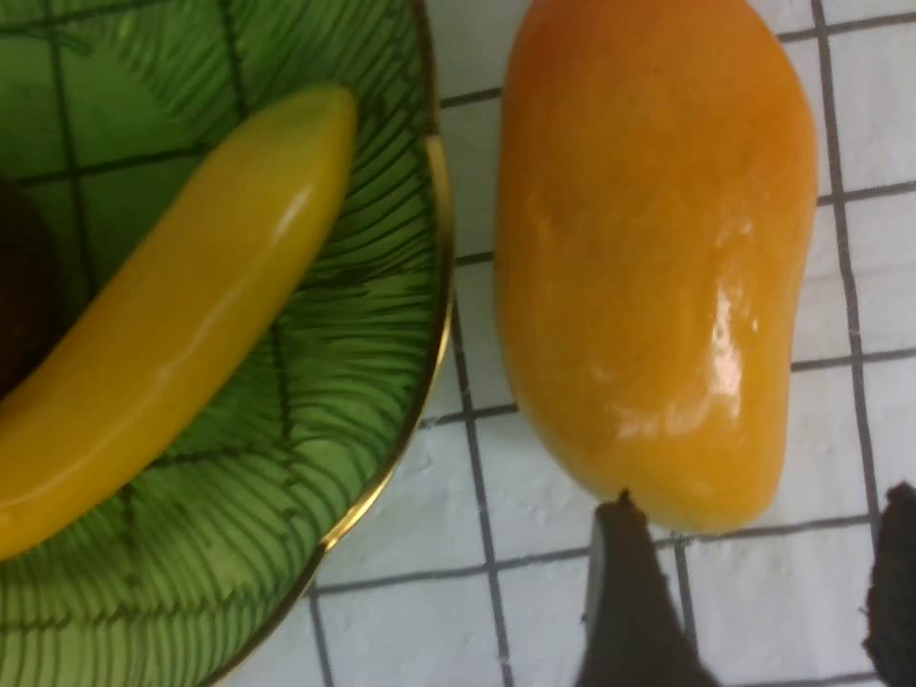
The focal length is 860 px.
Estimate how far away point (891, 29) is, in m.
0.219
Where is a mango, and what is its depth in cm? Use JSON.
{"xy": [657, 175], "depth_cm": 17.7}
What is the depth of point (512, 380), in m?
0.203
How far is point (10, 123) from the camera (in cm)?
24.8
